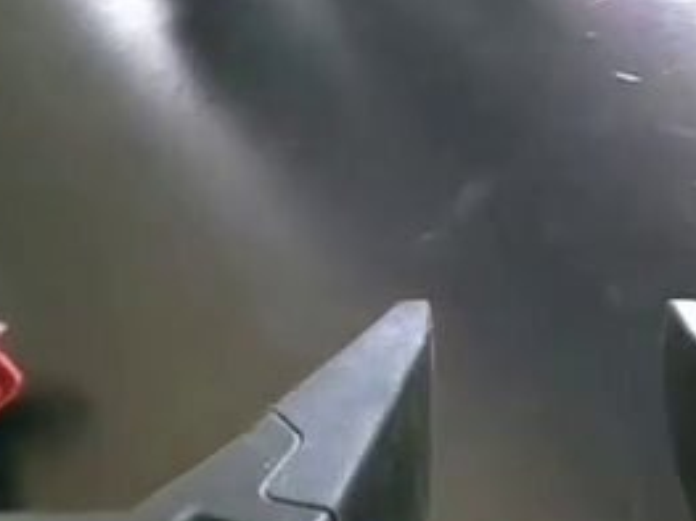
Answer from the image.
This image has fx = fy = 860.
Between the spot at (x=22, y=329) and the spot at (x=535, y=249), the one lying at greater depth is the spot at (x=22, y=329).
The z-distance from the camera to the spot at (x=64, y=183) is 36 cm.
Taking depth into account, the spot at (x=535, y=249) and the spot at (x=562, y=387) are 5 cm apart.
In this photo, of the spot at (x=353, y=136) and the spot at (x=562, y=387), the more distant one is the spot at (x=353, y=136).
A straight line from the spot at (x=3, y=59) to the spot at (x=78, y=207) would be 15 cm long.
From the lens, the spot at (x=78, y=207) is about 35 cm away.
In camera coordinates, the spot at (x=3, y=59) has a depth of 45 cm.
